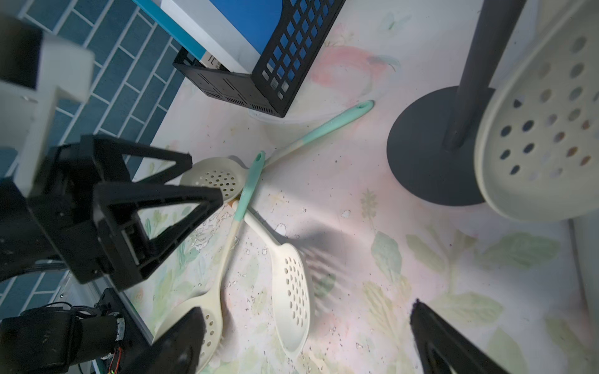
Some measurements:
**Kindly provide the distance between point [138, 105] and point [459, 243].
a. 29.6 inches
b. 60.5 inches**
a

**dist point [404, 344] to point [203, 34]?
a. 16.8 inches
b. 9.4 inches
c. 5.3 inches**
a

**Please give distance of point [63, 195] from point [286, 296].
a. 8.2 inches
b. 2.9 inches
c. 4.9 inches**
a

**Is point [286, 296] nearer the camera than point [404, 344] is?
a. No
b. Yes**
a

